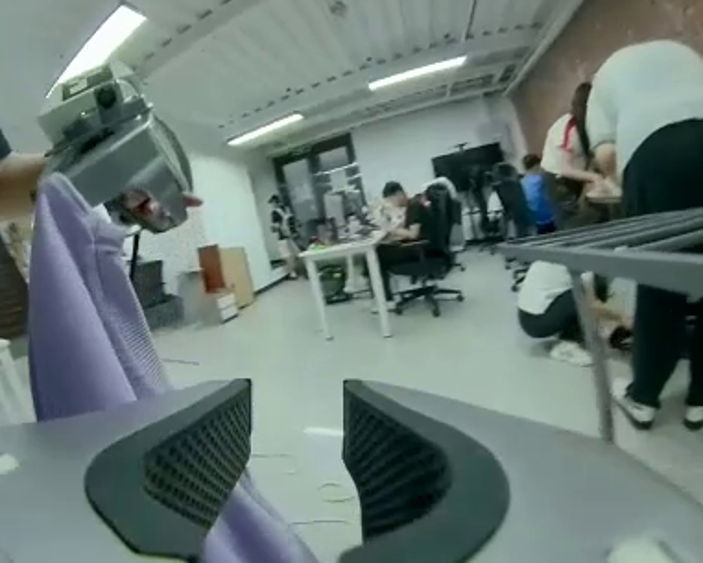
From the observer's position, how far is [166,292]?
3500mm

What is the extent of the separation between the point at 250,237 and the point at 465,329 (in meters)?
3.704

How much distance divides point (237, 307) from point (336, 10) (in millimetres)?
3566

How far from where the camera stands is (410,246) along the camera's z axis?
2347 millimetres

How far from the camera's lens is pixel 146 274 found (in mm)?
2963

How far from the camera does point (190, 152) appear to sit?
3243mm

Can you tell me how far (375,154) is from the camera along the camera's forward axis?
14.715 feet

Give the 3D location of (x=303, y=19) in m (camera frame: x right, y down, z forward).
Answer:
(-0.325, -2.373, 1.875)

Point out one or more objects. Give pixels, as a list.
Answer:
- cloth (95, 318)

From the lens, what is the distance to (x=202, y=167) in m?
3.453

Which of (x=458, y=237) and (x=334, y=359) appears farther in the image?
(x=458, y=237)

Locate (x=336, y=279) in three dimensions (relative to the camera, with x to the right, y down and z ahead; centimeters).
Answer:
(-16.5, -2.0, 321.1)

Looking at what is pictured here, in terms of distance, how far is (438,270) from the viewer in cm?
241.5

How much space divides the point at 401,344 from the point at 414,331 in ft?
0.689

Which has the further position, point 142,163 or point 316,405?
point 316,405

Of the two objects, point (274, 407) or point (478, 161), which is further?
point (478, 161)

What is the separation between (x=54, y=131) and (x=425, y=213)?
2532 mm

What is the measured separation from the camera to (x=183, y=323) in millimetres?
3424
